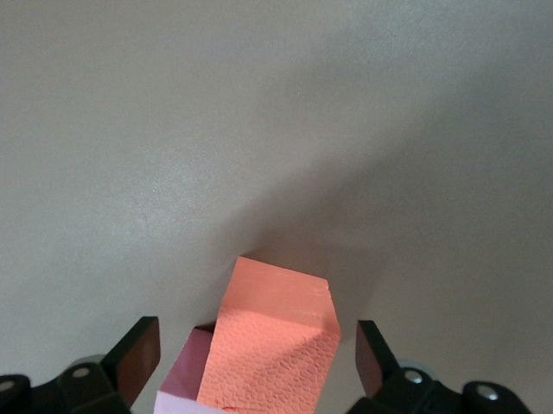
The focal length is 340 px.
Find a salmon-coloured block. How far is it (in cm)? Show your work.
Position in the image: (277, 334)
Endpoints: (215, 329), (331, 359)
Apparent span = sqrt((331 - 215)^2 + (359 - 329)^2) = 120 px
Real span: about 5.8 cm
Distance from the camera = focal length * real span / apparent span = 340 * 5.8 / 120 = 16.4 cm
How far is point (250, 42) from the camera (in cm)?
18.9
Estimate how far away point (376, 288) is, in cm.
21.9
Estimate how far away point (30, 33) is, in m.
0.19
